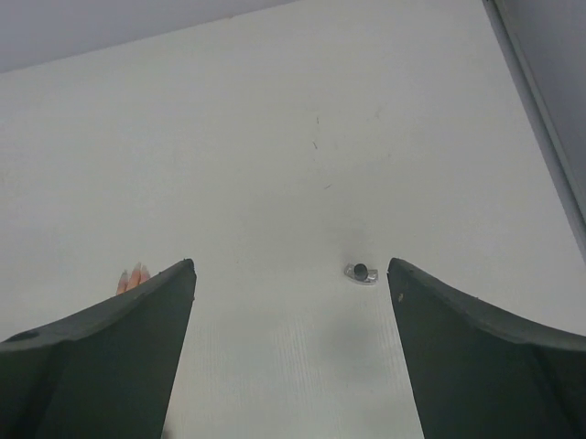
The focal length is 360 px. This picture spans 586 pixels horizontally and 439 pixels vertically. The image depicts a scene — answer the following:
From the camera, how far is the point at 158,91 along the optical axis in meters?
0.603

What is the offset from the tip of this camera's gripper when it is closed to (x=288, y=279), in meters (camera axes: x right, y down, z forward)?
(-0.005, 0.055, 0.320)

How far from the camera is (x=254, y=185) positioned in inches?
20.48

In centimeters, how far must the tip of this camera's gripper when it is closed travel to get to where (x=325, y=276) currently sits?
32.1

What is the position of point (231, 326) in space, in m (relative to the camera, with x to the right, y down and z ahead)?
(-0.082, 0.134, 0.463)

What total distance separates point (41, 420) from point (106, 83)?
2.275 ft

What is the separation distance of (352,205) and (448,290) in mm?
385

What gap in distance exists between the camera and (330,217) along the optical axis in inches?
19.17

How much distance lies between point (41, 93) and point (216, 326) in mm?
548

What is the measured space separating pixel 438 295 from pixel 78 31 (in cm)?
75.3

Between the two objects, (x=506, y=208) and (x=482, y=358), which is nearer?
(x=482, y=358)

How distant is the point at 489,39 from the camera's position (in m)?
0.531

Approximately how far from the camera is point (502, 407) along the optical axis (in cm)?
6.8

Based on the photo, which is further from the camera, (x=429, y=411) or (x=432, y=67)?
(x=432, y=67)

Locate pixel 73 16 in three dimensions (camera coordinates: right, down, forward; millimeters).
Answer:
(-368, -346, 590)

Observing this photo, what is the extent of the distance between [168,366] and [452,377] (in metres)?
0.087

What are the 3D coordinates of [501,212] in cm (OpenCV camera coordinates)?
(26.4, -1.5, 45.1)

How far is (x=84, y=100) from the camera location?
62.5cm

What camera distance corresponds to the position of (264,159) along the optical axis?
0.530 metres

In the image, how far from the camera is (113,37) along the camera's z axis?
0.634 m

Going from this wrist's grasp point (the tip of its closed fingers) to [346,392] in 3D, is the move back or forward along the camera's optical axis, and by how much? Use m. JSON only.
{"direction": "forward", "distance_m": 0.269}

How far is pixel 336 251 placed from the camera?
0.471 metres

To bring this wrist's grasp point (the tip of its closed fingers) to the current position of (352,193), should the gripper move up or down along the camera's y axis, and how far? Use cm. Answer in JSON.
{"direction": "up", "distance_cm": 6.0}

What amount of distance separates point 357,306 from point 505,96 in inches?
14.24

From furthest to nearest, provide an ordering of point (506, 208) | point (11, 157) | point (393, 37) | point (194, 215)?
point (11, 157) > point (393, 37) > point (194, 215) > point (506, 208)

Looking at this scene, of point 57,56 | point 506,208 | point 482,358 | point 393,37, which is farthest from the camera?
point 57,56

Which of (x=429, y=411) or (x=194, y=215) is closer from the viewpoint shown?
(x=429, y=411)
